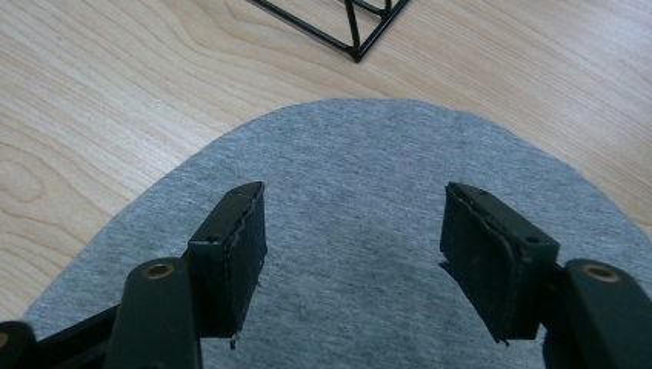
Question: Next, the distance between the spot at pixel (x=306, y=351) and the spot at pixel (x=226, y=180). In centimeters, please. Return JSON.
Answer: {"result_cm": 6.8}

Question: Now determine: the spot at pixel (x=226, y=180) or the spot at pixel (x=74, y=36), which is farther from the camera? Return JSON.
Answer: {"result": "spot at pixel (x=74, y=36)"}

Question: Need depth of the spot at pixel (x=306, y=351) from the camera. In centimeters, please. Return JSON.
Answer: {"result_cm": 11.1}

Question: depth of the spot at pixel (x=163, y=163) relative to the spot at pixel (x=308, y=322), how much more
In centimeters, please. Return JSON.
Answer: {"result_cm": 2.1}

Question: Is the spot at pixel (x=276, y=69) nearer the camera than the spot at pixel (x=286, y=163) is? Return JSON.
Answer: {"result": false}

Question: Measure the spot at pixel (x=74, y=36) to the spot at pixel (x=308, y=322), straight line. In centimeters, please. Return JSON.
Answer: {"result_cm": 16.6}

